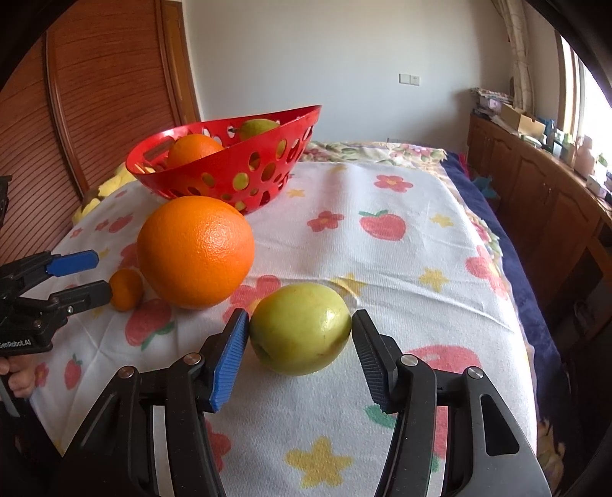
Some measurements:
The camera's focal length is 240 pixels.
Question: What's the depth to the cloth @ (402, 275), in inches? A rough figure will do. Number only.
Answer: 7

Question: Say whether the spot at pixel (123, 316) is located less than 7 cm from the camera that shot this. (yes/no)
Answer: no

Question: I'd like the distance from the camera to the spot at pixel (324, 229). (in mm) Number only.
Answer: 223

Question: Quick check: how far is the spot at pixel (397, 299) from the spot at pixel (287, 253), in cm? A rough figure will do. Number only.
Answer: 10

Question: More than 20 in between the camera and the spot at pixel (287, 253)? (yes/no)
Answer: no

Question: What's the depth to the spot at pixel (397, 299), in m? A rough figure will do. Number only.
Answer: 0.16

